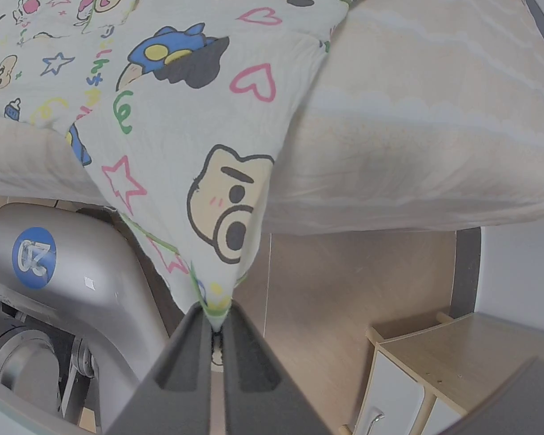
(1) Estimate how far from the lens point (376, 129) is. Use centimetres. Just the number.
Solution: 13.5
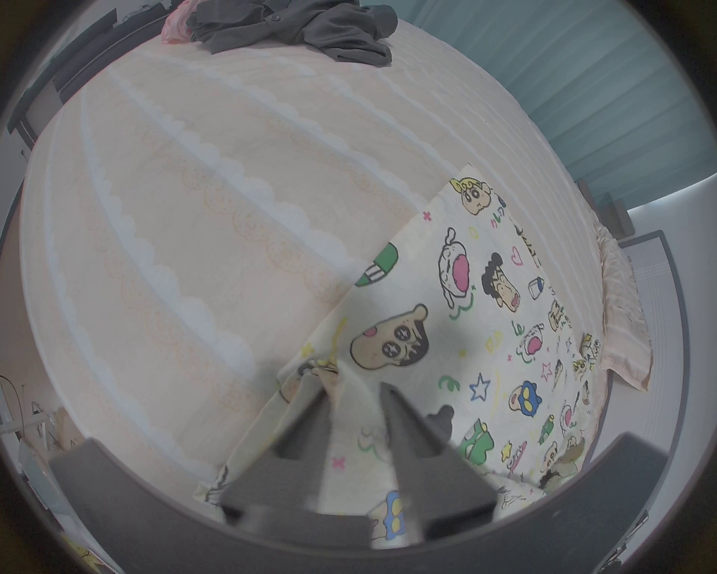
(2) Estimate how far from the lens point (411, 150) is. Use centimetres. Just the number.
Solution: 15.4
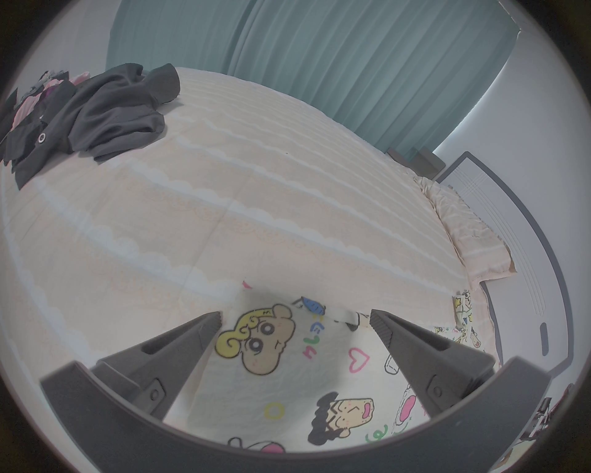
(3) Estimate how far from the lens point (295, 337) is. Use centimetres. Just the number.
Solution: 9.8
